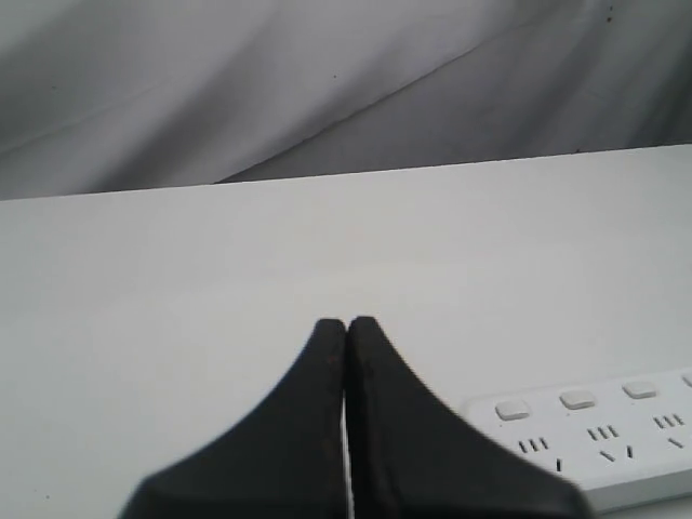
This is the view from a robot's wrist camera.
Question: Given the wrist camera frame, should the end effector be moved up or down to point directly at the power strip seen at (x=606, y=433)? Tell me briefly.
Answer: Down, as the camera sees it.

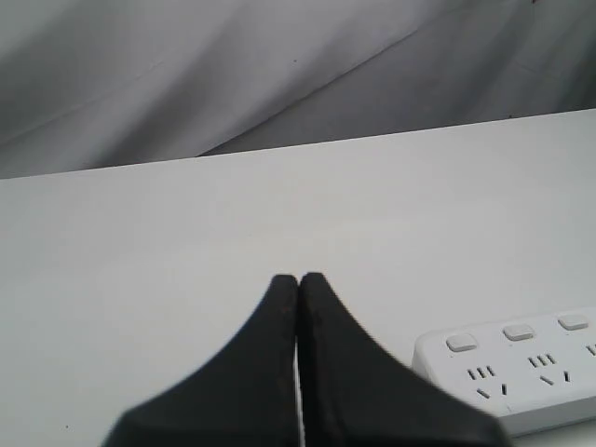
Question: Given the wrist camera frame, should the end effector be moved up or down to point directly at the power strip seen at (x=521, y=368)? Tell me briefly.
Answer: Down, as the camera sees it.

